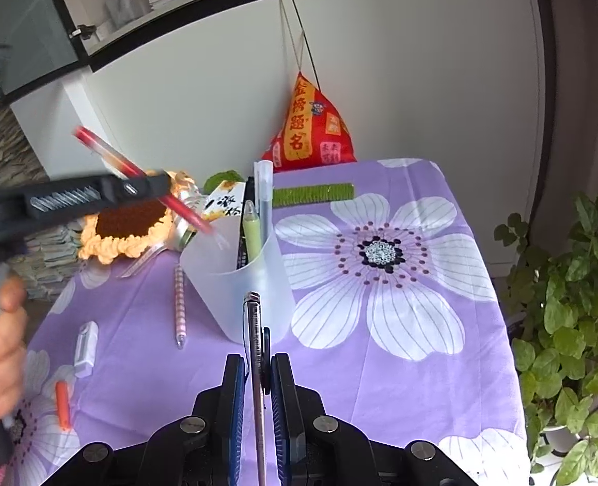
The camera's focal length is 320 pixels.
Pixel (442, 286) lies at roughly 10.9 inches from the camera.
Checking pixel (319, 261) against pixel (60, 83), the farther from the camera turns out to be pixel (60, 83).
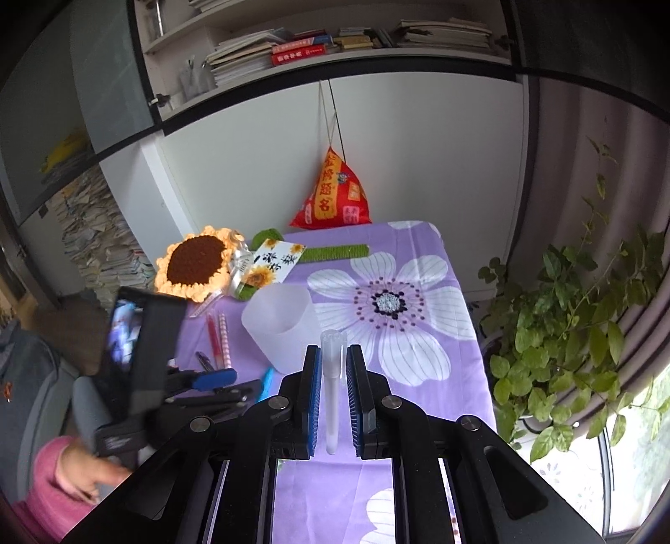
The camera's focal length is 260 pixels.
Pixel (238, 96) lies at roughly 19.6 inches from the camera.
Checking pixel (351, 340) against pixel (470, 289), the farther from the camera turns out to be pixel (470, 289).
